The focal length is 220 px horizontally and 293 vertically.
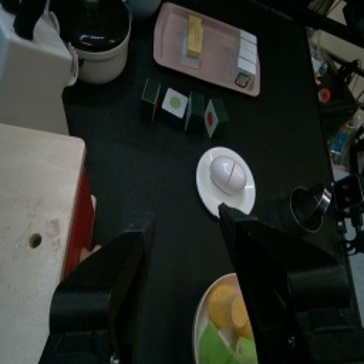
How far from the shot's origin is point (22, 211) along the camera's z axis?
168 mm

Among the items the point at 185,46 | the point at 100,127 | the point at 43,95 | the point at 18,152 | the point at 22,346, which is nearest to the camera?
the point at 22,346

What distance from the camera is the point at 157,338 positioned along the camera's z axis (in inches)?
10.68

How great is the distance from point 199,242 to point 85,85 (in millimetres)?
266

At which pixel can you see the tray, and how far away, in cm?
[215,57], 46.1 cm

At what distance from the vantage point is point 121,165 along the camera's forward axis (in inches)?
13.18

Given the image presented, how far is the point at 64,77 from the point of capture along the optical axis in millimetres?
257

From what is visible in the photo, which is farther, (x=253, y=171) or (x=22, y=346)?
(x=253, y=171)

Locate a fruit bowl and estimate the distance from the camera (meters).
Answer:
[228,320], 0.246 meters

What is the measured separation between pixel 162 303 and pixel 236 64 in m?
0.349

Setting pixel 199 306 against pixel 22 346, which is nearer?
pixel 22 346

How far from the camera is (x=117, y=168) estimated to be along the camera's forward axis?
0.332 m

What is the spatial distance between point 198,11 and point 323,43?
2.193ft

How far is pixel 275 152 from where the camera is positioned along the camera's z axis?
0.412 metres

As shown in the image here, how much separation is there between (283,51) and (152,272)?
0.482m

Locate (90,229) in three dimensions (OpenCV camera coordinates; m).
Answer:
(-0.111, 0.041, 0.266)

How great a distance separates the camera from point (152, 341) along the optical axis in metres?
0.269

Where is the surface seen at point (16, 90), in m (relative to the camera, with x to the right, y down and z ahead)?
(-0.176, -0.074, 0.233)

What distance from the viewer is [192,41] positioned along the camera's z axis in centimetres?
43.1
